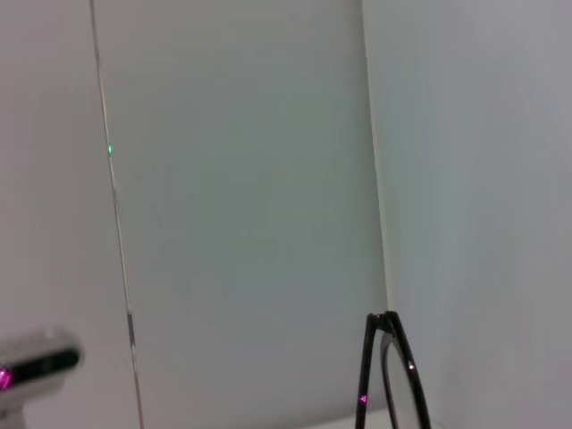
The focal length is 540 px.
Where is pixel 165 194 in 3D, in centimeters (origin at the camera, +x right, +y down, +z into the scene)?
(-16.5, -2.9, 70.7)

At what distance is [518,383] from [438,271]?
166mm

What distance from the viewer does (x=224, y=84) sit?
2.360 ft

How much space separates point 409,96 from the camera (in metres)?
0.702

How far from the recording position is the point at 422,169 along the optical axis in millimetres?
699

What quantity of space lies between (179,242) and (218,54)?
9.99 inches

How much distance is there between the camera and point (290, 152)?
0.756 metres

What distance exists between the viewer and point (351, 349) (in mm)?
815

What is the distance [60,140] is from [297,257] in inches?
13.55

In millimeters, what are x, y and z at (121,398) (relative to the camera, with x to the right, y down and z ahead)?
(-222, 237, 712)

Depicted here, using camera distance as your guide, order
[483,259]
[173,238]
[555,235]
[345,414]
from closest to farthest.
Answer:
[555,235] < [483,259] < [173,238] < [345,414]

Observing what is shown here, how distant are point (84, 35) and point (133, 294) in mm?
327

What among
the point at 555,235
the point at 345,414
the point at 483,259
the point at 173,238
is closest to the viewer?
the point at 555,235

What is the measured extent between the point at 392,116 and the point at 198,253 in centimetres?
32.4

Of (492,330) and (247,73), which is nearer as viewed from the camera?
(492,330)

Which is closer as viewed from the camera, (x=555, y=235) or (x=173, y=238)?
(x=555, y=235)

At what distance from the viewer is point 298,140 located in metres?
0.759

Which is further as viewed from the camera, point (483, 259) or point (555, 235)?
point (483, 259)

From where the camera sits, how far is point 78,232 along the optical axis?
67.8 cm

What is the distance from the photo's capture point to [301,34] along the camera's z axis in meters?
0.748

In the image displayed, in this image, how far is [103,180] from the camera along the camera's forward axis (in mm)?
682

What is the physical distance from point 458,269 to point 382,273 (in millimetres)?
173

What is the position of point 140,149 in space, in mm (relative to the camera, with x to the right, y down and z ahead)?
(-193, -85, 693)
